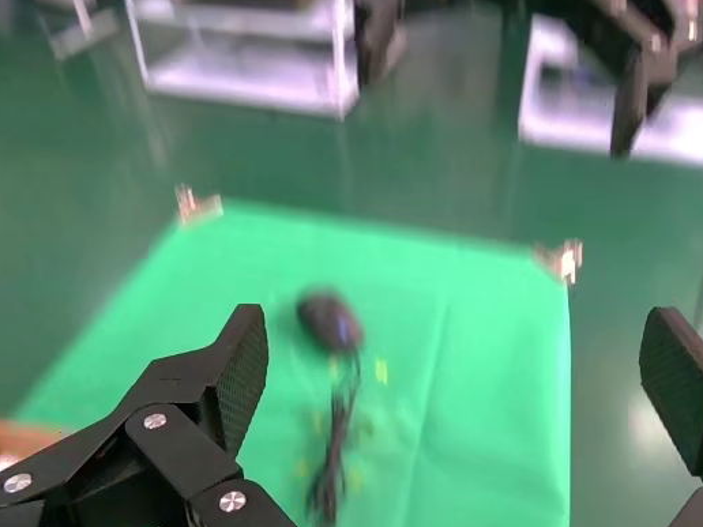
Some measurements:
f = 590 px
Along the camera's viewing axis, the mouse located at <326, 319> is 66 cm out.
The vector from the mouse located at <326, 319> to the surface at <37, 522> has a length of 57 cm.
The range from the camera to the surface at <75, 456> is 10 cm.
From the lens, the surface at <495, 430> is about 58 cm away.
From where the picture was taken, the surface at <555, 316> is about 68 cm away.
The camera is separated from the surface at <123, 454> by 11 cm.
